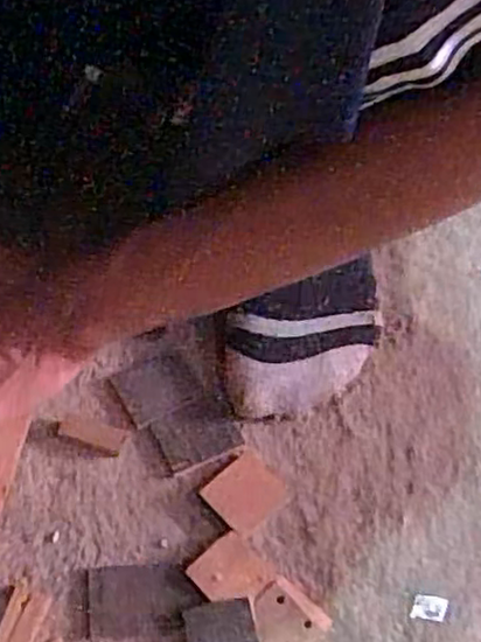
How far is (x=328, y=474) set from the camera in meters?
0.461

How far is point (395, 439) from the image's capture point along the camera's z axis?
1.565 ft

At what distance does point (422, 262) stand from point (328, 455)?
0.530ft

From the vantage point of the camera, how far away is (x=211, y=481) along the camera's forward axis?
0.447 m

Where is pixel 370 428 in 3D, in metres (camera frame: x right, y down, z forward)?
(0.077, 0.065, 0.479)

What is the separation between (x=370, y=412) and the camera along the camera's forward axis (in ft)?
1.589

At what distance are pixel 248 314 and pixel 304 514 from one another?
0.397 ft

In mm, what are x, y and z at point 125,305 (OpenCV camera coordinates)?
(-65, -9, 432)

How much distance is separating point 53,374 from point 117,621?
136mm

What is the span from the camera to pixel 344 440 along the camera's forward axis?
47.3 cm

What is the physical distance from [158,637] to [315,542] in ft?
0.327

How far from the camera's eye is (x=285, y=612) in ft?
1.339

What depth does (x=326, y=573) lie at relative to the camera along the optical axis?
428 millimetres

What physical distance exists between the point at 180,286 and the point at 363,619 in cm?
19.9

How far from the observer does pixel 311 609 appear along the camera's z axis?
41.3cm

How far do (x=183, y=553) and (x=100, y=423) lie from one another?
0.091 meters

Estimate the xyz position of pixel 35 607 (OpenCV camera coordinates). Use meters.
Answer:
(-0.107, 0.149, 0.399)

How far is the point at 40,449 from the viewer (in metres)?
0.447
